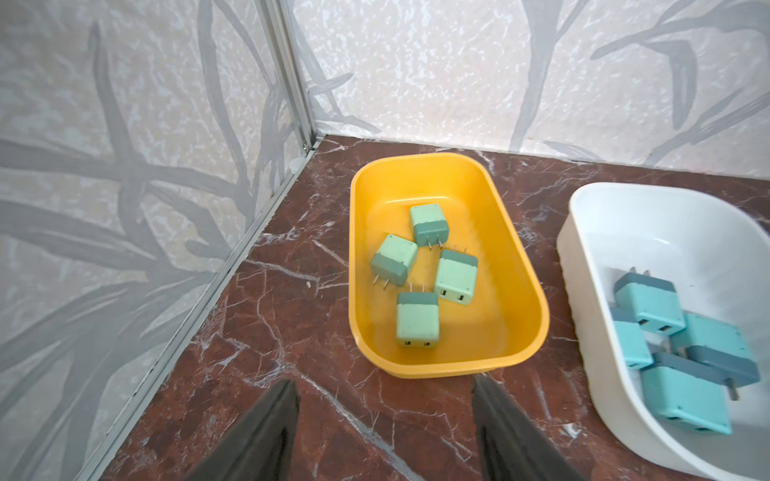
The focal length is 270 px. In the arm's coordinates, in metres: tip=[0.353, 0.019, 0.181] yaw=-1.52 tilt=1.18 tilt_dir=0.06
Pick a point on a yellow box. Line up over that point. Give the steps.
Yellow box: pixel (492, 316)
Spot straight below the gripper: (391, 446)
Offset right in the image ≈ 0.107 m
Offset up in the image ≈ 0.101 m
Image right, in the arm's axes = (cos(yaw), sin(yaw)) = (cos(-1.52), sin(-1.52)) = (0.051, -0.999)
Image up, in the arm's axes = (-sin(yaw), cos(yaw)) = (0.999, 0.051)
Move = offset right * image right + offset up * image up = 0.107 * (0.051, -0.999) + 0.101 * (0.999, 0.051) = (0.106, -0.102) m
Target = tip + move = (0.353, 0.019) + (0.106, -0.102) = (0.459, -0.083) m
Distance to move = sqrt(0.106^2 + (-0.102)^2) = 0.147 m
Lined up to begin with (within 0.02 m)? 0.147 >= 0.02, so no
